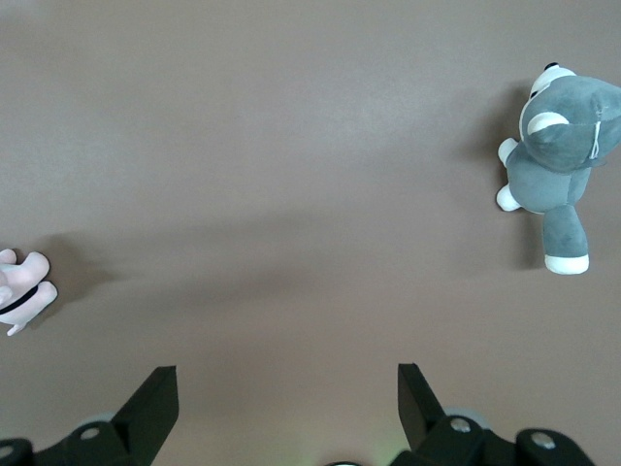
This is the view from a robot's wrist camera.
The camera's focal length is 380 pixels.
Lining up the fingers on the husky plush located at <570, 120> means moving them 310 millimeters to the right and 159 millimeters up.
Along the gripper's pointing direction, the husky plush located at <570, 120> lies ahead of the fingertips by 283 millimeters.
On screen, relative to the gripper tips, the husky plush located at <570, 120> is higher.
